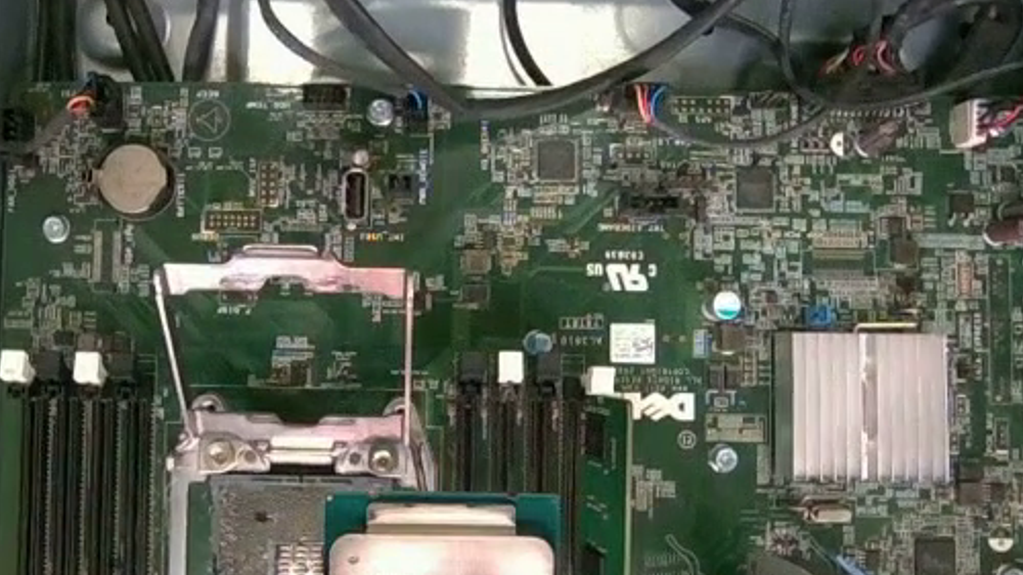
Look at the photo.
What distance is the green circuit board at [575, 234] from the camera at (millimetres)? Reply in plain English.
Looking through the camera, the green circuit board at [575, 234] is about 236 mm away.
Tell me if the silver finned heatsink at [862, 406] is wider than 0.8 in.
Yep
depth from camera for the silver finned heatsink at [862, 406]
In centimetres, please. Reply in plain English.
The z-distance from the camera to the silver finned heatsink at [862, 406] is 22 cm.
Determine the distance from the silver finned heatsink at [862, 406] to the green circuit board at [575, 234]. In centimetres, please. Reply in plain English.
In the real scene, the silver finned heatsink at [862, 406] and the green circuit board at [575, 234] are separated by 9 cm, point to point.
